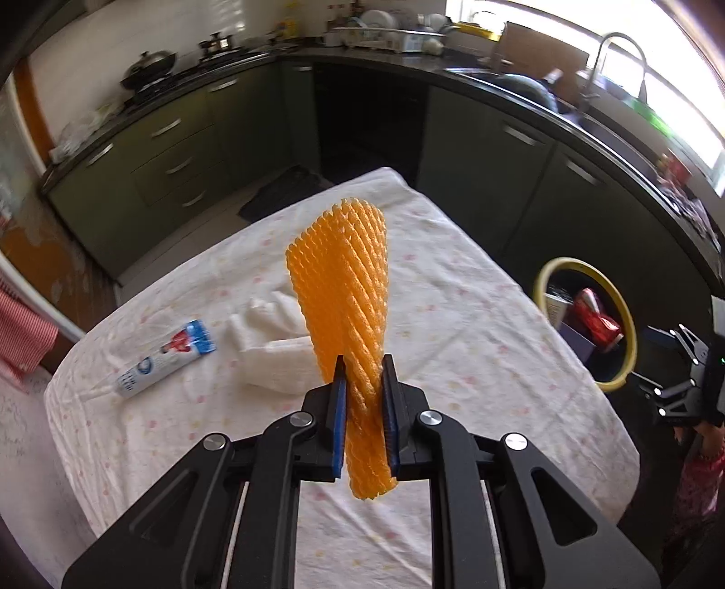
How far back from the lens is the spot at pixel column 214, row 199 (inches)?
51.0 inches
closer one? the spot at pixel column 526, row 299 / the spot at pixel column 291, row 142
the spot at pixel column 526, row 299
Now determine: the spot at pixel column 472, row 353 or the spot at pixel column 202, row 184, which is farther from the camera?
the spot at pixel column 202, row 184
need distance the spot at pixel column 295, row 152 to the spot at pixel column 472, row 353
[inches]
62.0 inches
